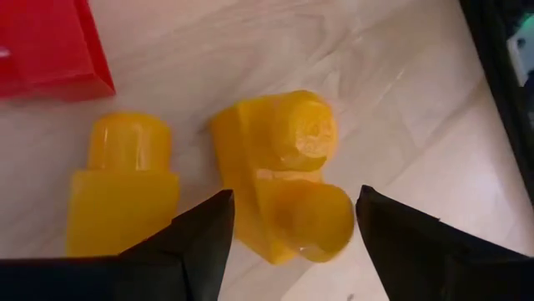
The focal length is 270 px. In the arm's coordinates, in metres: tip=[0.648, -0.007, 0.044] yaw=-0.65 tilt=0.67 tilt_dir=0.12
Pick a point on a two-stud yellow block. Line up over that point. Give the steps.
Two-stud yellow block: pixel (284, 170)
Going straight down, the gripper lands at: (295, 198)
Offset right in the image ≈ -0.009 m
Offset up in the image ≈ 0.011 m
Image right, in the arm's axes = (cos(yaw), sin(yaw)) = (cos(-0.65), sin(-0.65)) = (0.796, -0.605)
Image up, in the arm's axes = (-sin(yaw), cos(yaw)) = (0.605, 0.796)
Move = offset right × image right + offset up × image up = -0.009 × (0.796, -0.605) + 0.011 × (0.605, 0.796) = (-0.001, 0.014) m
Goal = tip + move = (0.648, -0.007) + (-0.001, 0.014) = (0.647, 0.007) m
Distance to move = √((-0.001)² + 0.014²) = 0.014 m
Already lined up (within 0.02 m)? 0.014 < 0.02, so yes
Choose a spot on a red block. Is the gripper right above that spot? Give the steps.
Red block: pixel (46, 42)
Going straight down, the gripper lands at: (295, 198)
Offset right in the image ≈ -0.083 m
Offset up in the image ≈ 0.048 m
Image right, in the arm's axes = (cos(yaw), sin(yaw)) = (cos(-0.65), sin(-0.65)) = (0.796, -0.605)
Image up, in the arm's axes = (-sin(yaw), cos(yaw)) = (0.605, 0.796)
Move = offset right × image right + offset up × image up = -0.083 × (0.796, -0.605) + 0.048 × (0.605, 0.796) = (-0.037, 0.088) m
Goal = tip + move = (0.648, -0.007) + (-0.037, 0.088) = (0.611, 0.081) m
Distance to move = √((-0.037)² + 0.088²) = 0.095 m
Lined up (within 0.02 m)? 0.095 ≥ 0.02, so no
